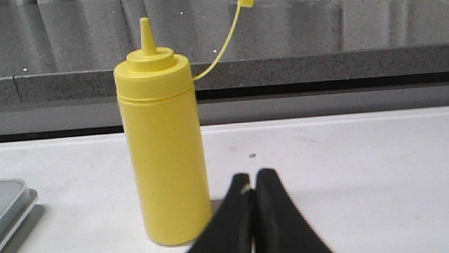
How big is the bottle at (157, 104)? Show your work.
Real span ≈ 19.6 cm
Edges: (143, 18), (180, 242)
Span in the image = sqrt((180 - 143)^2 + (242 - 18)^2) = 227 px
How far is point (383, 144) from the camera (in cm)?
53.1
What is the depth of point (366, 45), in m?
0.598
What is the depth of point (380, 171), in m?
0.481
